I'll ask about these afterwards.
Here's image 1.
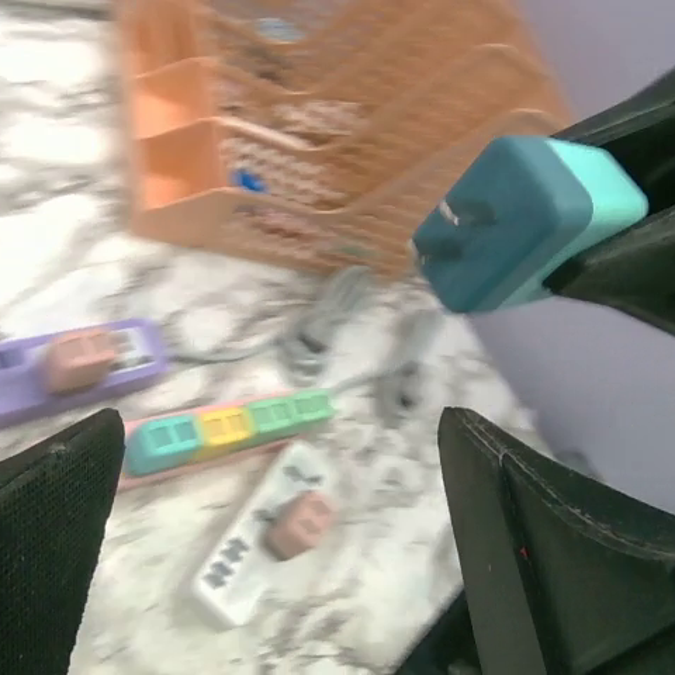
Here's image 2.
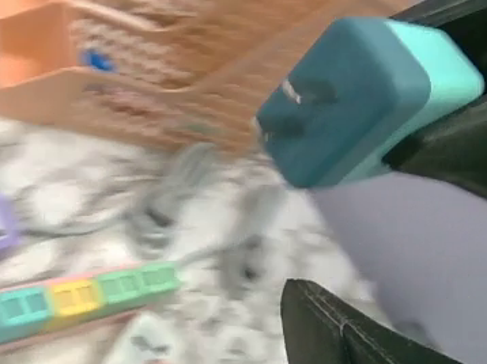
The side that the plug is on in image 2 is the right.
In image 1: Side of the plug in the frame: right.
